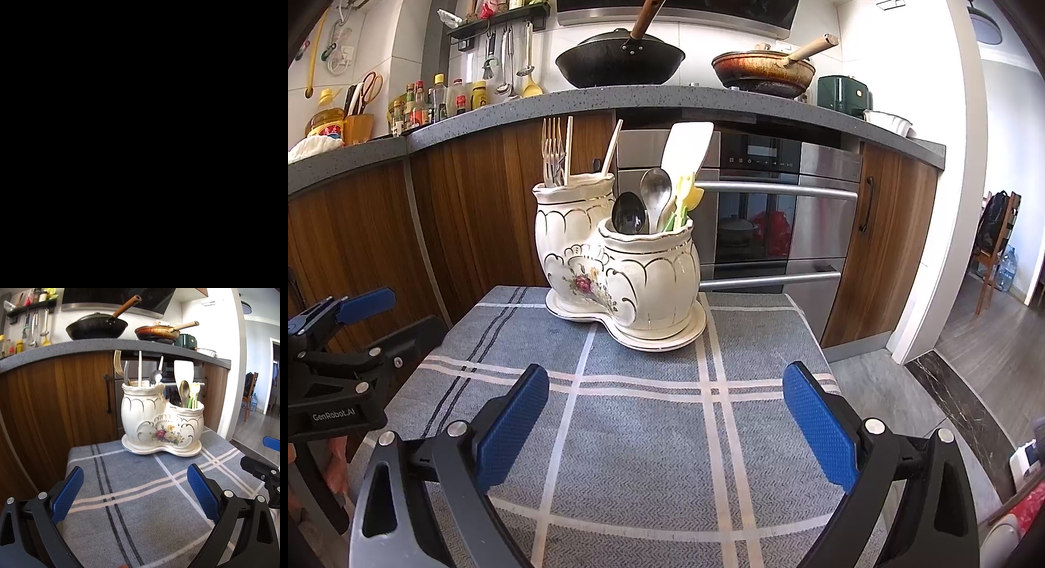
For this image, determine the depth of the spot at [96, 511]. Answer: roughly 16.7 cm
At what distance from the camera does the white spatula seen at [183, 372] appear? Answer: roughly 28.9 cm
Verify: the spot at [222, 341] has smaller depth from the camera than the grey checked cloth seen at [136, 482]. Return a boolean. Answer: false
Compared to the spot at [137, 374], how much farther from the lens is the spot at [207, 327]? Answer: roughly 36.6 cm
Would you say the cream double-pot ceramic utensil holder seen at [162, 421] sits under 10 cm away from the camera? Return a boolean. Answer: false
